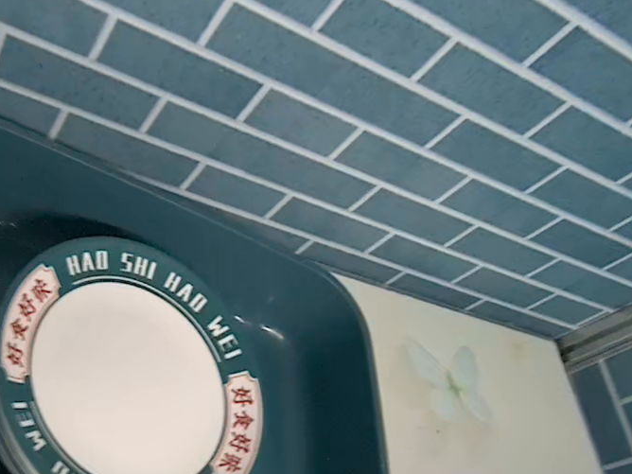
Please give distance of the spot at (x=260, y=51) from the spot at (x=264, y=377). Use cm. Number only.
22.7

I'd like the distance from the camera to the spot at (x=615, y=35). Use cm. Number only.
56.2

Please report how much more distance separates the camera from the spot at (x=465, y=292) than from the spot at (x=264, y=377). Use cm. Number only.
28.9

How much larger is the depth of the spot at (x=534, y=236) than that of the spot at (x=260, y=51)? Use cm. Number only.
26.5

